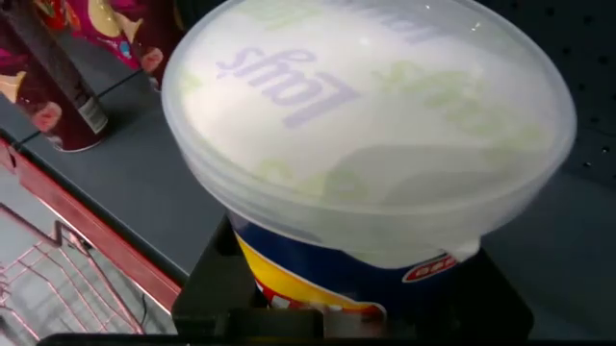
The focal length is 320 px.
What's the z-distance of the surface at <539, 35> from the camera? Give it in centimetres.

26.6 centimetres.

What's the z-distance of the surface at <98, 303> from the camera? Give it in centimetres.

114.4 centimetres.

Of the surface at <78, 283> and the surface at <166, 158>, which lies nearer to the camera?

The surface at <166, 158>.

What's the camera depth reading for the surface at <43, 180>? Give it in centimetres.

33.2 centimetres.

